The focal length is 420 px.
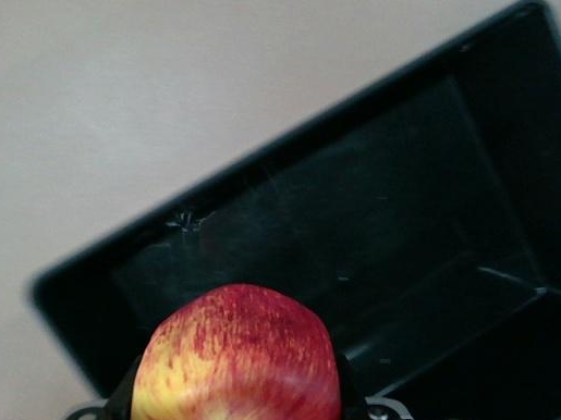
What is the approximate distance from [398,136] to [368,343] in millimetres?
168

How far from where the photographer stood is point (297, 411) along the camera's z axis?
112 mm

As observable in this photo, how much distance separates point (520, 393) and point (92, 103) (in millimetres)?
364

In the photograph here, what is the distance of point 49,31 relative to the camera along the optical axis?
0.940ft

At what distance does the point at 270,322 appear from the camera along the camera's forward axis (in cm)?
12.8

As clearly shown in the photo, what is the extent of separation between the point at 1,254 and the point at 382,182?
0.944 feet

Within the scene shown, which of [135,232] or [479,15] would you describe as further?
[479,15]

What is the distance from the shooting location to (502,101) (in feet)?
1.02

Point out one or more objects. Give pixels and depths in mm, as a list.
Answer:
- apple (234, 378): 111 mm
- empty box (407, 220): 340 mm

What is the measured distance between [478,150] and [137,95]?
0.27 m

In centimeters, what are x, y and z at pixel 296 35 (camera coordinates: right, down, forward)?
(1.2, -13.0, 31.3)

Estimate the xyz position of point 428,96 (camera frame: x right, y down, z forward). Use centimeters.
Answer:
(11.6, -8.9, 33.2)

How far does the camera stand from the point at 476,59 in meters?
0.31

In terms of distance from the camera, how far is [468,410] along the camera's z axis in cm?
30.4

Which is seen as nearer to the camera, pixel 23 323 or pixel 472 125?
pixel 23 323

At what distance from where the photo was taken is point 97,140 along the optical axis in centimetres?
29.8

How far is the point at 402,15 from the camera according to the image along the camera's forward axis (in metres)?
0.32

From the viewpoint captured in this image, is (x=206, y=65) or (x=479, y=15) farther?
(x=479, y=15)
